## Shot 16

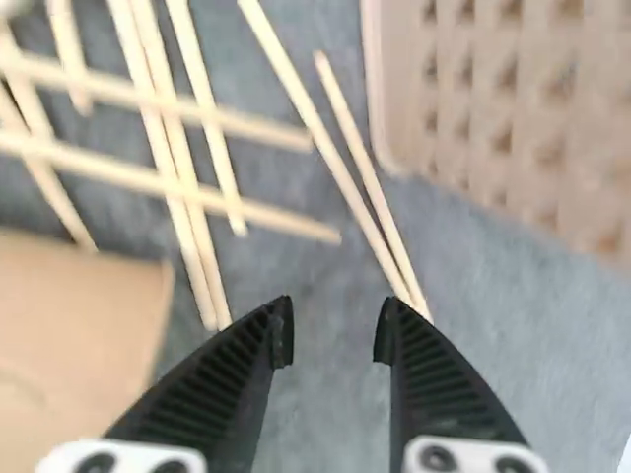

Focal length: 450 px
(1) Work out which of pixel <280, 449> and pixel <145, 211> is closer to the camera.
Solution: pixel <145, 211>
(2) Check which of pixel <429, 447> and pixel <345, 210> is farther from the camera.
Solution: pixel <345, 210>
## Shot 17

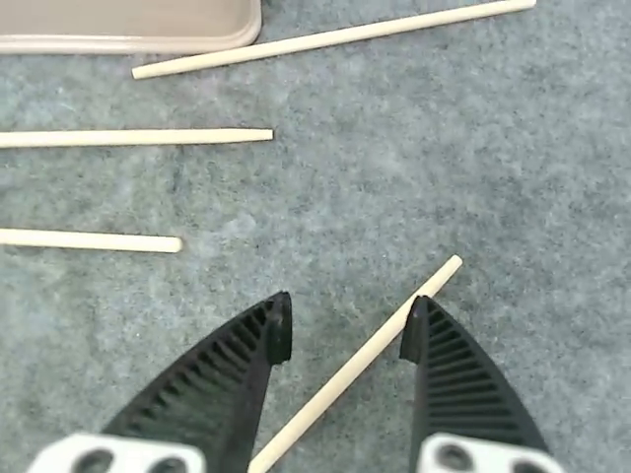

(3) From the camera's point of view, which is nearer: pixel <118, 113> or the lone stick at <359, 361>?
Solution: lone stick at <359, 361>
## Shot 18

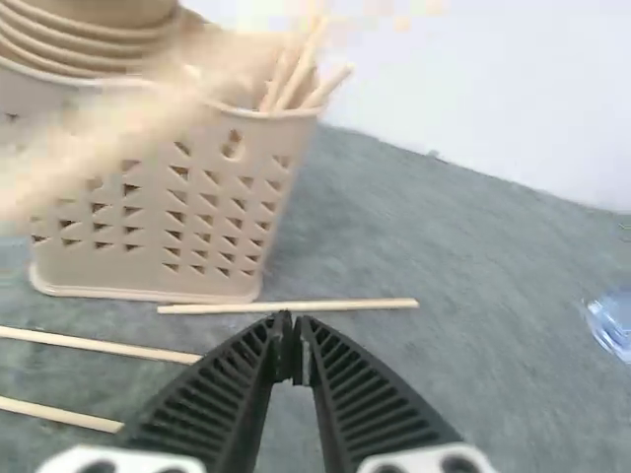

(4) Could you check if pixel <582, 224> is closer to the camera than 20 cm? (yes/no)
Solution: No.
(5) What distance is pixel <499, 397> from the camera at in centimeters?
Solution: 29.9
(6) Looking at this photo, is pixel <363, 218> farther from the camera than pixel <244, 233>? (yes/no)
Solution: Yes.
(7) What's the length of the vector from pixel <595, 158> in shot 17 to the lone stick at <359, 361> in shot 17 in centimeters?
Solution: 12.2
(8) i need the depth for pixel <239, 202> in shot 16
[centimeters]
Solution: 17.0
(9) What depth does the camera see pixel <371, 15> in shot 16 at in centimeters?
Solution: 15.8
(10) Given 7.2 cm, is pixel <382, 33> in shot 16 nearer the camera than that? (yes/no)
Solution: No.
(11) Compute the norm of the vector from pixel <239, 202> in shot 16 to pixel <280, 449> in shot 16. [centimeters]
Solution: 14.4
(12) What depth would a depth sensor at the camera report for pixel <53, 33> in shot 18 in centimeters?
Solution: 18.2
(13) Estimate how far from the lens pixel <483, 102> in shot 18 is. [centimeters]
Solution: 48.2
